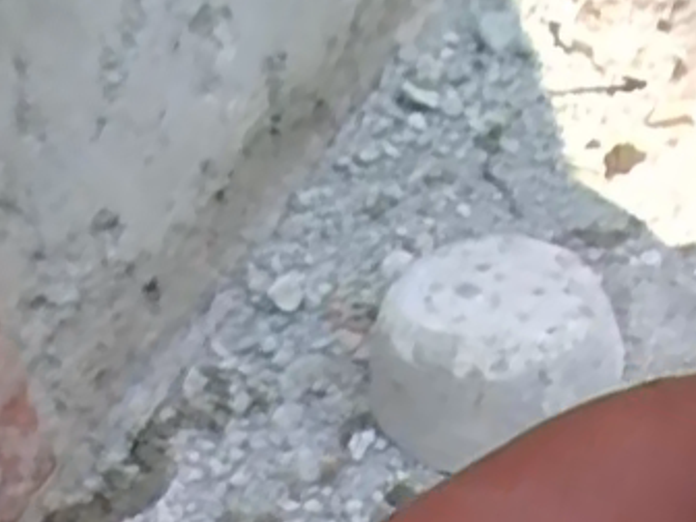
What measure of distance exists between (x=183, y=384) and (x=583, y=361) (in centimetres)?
30.6

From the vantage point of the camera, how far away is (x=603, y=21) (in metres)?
1.189

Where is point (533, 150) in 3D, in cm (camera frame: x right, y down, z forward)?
(16.9, -10.1, 105.6)

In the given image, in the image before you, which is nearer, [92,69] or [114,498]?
[92,69]

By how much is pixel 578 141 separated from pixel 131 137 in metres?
0.444

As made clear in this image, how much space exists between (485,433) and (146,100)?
30.2 centimetres

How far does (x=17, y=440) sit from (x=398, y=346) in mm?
249

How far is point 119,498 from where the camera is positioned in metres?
0.793

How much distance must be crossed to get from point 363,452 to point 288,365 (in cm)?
11.4

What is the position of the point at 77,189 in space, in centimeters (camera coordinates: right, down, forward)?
(-15.5, -4.0, 70.6)

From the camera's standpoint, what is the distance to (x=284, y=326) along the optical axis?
925 mm

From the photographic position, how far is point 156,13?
752 millimetres

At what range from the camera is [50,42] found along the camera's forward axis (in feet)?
2.149

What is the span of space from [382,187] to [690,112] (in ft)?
0.939

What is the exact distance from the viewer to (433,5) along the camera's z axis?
1.239m

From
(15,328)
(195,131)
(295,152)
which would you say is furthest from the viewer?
(295,152)

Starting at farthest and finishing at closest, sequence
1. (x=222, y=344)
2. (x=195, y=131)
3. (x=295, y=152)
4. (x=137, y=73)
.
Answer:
(x=295, y=152), (x=222, y=344), (x=195, y=131), (x=137, y=73)

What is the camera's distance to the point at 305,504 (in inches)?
31.30

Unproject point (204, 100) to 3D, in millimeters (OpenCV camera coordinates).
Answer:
(-96, -109, 822)

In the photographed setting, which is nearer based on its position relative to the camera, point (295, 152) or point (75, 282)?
point (75, 282)

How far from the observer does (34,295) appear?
0.695m

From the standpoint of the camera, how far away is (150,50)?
75.1cm

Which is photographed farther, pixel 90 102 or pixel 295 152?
pixel 295 152
